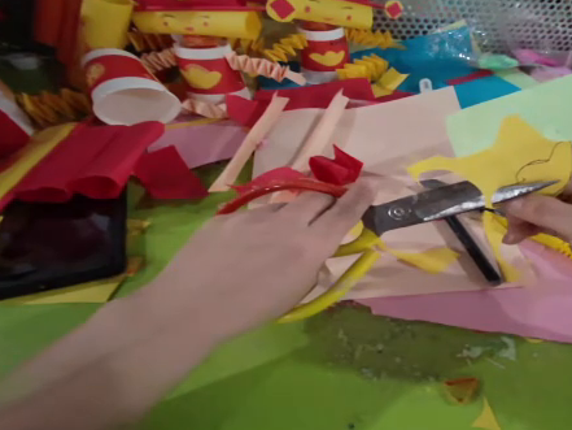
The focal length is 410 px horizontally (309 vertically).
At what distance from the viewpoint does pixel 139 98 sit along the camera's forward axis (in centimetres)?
45.2

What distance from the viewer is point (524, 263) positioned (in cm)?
26.5

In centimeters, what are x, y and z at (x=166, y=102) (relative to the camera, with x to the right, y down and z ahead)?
(-11.0, -14.9, 46.3)

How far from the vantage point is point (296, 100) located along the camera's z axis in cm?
49.1

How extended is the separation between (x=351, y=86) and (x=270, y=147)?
0.17 metres

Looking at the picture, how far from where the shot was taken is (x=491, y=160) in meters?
0.19

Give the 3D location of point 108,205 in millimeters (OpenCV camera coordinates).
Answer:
(-129, -10, 375)

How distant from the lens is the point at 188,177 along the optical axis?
39.1cm

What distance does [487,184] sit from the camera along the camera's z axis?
0.20 meters

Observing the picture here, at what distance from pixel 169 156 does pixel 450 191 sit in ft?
0.92

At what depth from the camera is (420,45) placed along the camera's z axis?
0.52 m

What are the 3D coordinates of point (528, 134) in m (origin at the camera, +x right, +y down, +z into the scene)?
(0.120, -0.055, 0.180)

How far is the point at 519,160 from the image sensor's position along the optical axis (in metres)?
0.19

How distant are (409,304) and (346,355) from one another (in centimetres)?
5.8

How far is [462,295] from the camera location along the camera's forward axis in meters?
0.26

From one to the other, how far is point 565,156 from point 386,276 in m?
0.16
